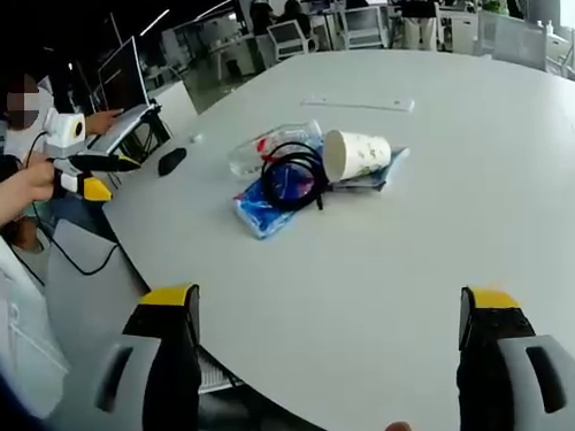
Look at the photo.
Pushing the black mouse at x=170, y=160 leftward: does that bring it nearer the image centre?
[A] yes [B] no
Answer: B
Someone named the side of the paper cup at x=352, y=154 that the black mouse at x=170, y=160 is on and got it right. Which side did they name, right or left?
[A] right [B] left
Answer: B
